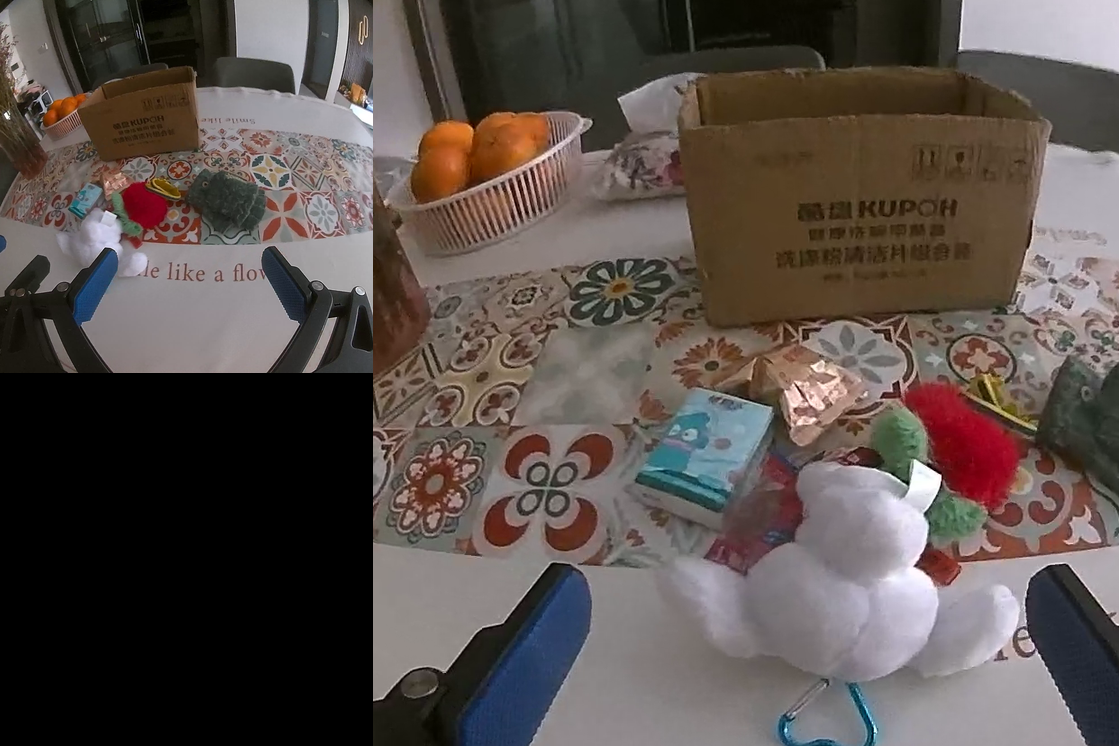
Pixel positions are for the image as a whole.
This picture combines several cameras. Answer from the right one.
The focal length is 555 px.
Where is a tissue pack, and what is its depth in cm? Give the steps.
Position in the image: (706, 465)
Edge pixels: (677, 514), (736, 396)
Span in pixels = sqrt((736 - 677)^2 + (514 - 396)^2) = 132 px
Physical span ≈ 7.4 cm
Depth = focal length * physical span / span in pixels = 555 * 7.4 / 132 = 31.1 cm
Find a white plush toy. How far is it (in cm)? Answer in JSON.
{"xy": [850, 595], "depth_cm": 20.4}
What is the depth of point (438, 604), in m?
0.256
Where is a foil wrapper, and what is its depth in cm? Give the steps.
Position in the image: (814, 388)
Edge pixels: (754, 357), (838, 417)
Span in pixels = sqrt((838 - 754)^2 + (417 - 357)^2) = 103 px
Physical span ≈ 6.0 cm
Depth = focal length * physical span / span in pixels = 555 * 6.0 / 103 = 32.3 cm
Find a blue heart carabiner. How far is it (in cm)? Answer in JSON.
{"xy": [828, 722], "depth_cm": 22.3}
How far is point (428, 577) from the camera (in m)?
0.266
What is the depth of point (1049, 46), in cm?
118.3
